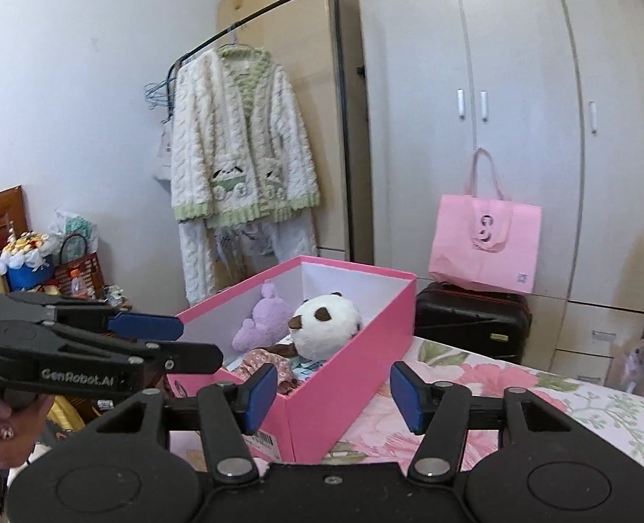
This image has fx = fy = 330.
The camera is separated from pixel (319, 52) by 116.7 cm.
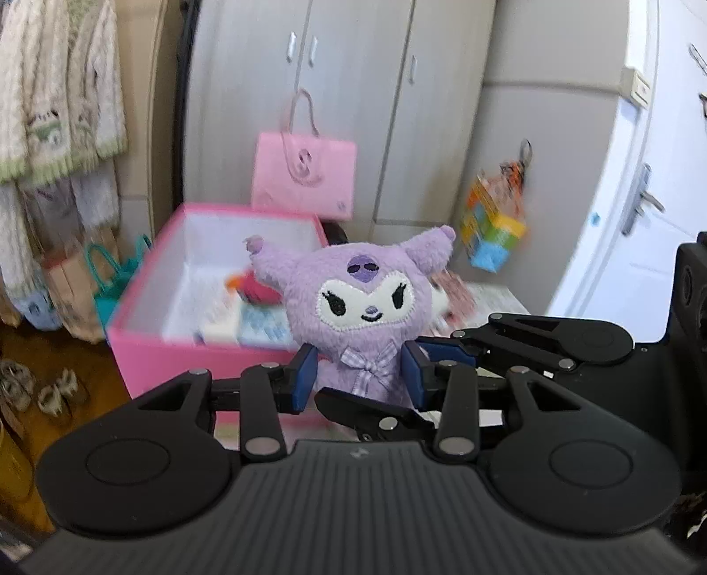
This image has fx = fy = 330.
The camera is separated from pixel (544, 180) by 83.3 cm.
